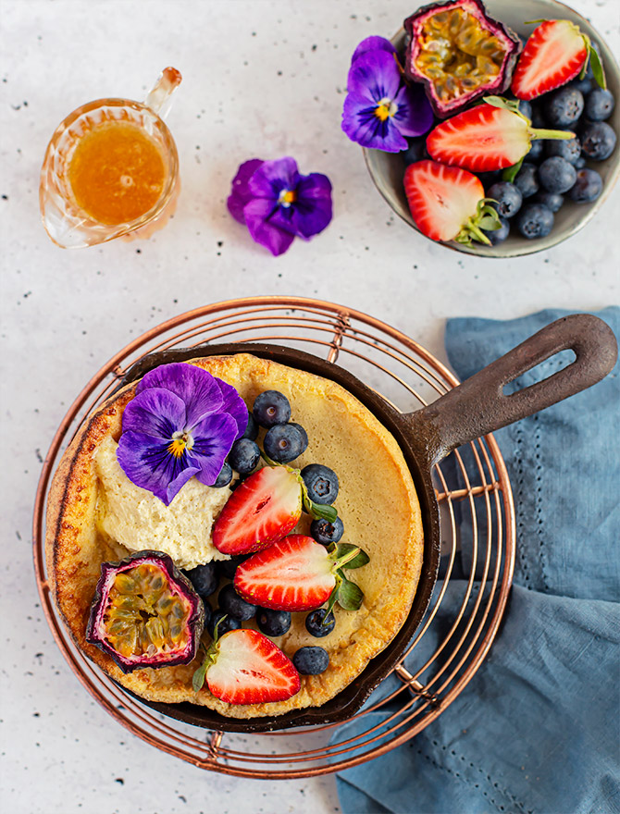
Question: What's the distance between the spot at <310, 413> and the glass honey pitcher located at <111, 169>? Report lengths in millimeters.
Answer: 142 mm

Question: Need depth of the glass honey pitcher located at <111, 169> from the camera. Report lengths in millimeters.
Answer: 442 mm

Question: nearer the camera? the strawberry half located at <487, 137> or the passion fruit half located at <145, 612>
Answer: The passion fruit half

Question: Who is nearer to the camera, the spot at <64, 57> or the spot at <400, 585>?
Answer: The spot at <400, 585>

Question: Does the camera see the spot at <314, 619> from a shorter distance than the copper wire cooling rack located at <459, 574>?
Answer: Yep

